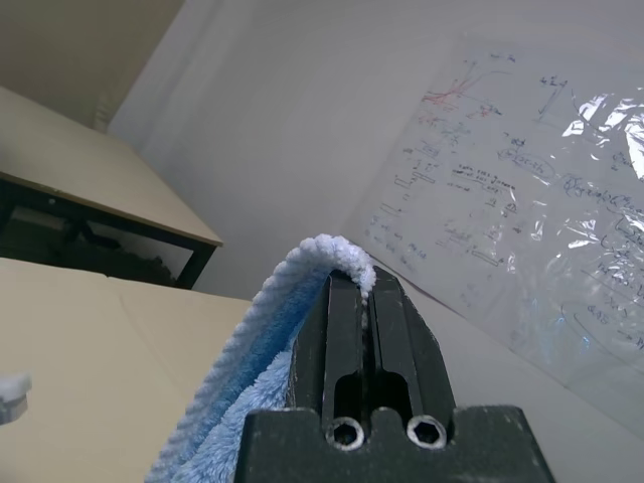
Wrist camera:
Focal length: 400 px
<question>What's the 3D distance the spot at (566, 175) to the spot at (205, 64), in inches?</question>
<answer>70.6 inches</answer>
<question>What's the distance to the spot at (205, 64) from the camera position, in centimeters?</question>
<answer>208.2 centimeters</answer>
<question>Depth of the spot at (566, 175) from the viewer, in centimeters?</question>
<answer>105.1 centimeters</answer>
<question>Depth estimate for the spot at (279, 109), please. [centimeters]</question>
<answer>171.9 centimeters</answer>
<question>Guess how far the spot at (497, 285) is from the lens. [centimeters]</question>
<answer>108.3 centimeters</answer>
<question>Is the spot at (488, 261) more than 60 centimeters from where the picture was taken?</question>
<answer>yes</answer>
